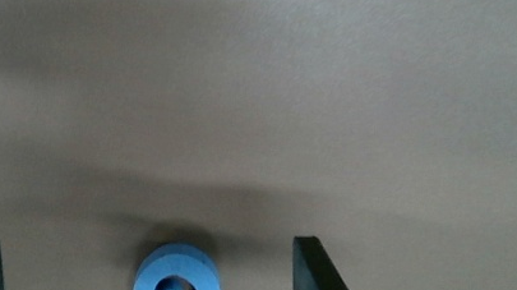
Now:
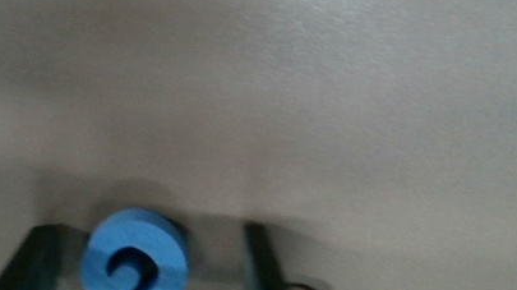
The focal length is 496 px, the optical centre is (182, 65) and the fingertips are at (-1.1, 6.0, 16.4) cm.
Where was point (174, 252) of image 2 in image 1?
[209, 278]
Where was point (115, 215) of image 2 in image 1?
[160, 249]
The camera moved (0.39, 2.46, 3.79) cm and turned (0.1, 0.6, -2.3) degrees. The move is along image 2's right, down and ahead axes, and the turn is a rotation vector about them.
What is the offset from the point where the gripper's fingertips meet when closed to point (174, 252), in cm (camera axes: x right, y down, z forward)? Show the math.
Match in image 1: (209, 278)
Lens distortion: small
Without the rotation = (209, 278) rotated by (-0.1, -0.6, 2.3) degrees = (195, 280)
Parallax in y = 280 - 252 = 28 px
Pixels from centre = 280 - 65 = 215 px
Depth = (focal length * move down - pixels from centre * move ahead) / parallax = (496 * 2.46 - 215 * 3.79) / 28 = (1220.16 - 814.85) / 28 = 405.31 / 28 = 14.5 cm
Right of the camera = (x - centre x) * depth / focal length = (174 - 182) * 14.5 / 496 = -0.2 cm
Down from the camera = (y - centre y) * depth / focal length = (252 - 65) * 14.5 / 496 = 5.5 cm
Offset = (right, down, depth) - fingertips = (-0.2, 5.5, 14.5) - (-1.1, 6.0, 16.4) = (0.9, -0.5, -1.9) cm
If I closed now, would that point be between the fingertips? yes
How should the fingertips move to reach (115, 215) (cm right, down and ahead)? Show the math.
Match in image 1: (160, 249)
Lens distortion: small
Without the rotation = (160, 249) rotated by (-0.1, -0.6, 2.3) degrees = (147, 249)
Parallax in y = 249 - 215 = 34 px
Pixels from centre = 249 - 65 = 184 px
Depth = (focal length * move down - pixels from centre * move ahead) / parallax = (496 * 2.46 - 184 * 3.79) / 34 = (1220.16 - 697.36) / 34 = 522.8 / 34 = 15.4 cm
Right of the camera = (x - centre x) * depth / focal length = (115 - 182) * 15.4 / 496 = -2.1 cm
Down from the camera = (y - centre y) * depth / focal length = (215 - 65) * 15.4 / 496 = 4.7 cm
Offset = (right, down, depth) - fingertips = (-2.1, 4.7, 15.4) - (-1.1, 6.0, 16.4) = (-1.0, -1.3, -1.0) cm
If I closed now, would that point be between the fingertips? maybe
